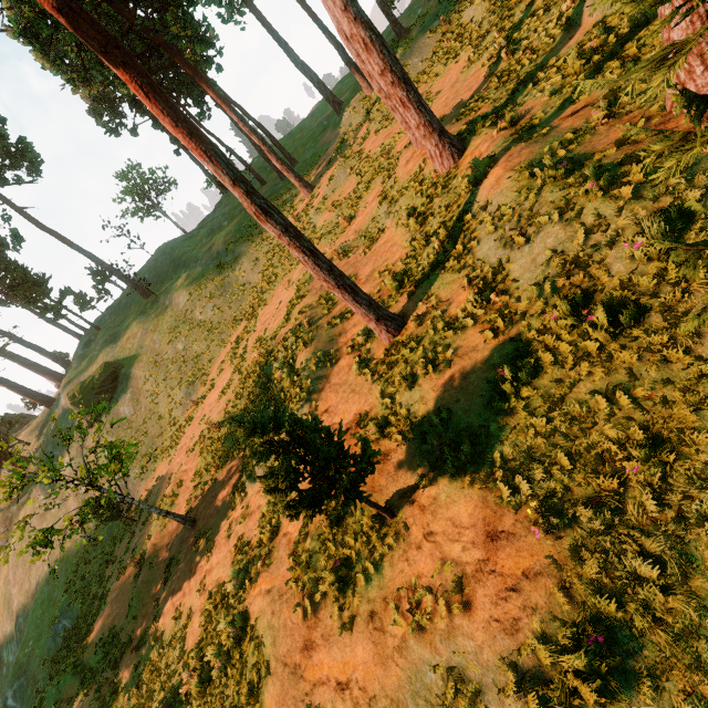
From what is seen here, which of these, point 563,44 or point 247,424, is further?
point 563,44

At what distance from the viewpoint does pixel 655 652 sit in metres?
3.67

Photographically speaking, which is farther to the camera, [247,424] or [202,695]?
[202,695]

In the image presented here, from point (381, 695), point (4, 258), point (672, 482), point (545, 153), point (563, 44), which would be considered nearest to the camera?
point (672, 482)

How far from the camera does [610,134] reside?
23.3ft

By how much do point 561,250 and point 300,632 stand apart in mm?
8555

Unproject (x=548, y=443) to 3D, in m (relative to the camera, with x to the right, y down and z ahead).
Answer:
(2.90, 1.33, 5.28)

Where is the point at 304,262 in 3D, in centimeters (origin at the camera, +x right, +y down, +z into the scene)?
(-123, -228, 884)

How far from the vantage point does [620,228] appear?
5.43m

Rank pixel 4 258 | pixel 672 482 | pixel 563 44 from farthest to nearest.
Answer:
pixel 4 258
pixel 563 44
pixel 672 482

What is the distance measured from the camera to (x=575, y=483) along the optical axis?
15.9ft

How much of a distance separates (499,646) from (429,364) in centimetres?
479

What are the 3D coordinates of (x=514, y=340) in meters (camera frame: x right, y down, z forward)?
(2.90, -0.25, 6.39)

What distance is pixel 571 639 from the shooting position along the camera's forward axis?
401 cm

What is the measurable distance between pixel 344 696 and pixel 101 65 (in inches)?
1340

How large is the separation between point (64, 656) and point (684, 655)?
34234mm

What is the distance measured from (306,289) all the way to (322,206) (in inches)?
376

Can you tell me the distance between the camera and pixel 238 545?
11.6 meters

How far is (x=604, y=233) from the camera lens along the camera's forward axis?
5.48m

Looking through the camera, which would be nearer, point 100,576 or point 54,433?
point 100,576

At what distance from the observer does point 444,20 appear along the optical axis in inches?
909

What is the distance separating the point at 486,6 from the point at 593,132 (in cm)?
1688

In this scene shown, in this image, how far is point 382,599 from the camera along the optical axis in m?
6.00
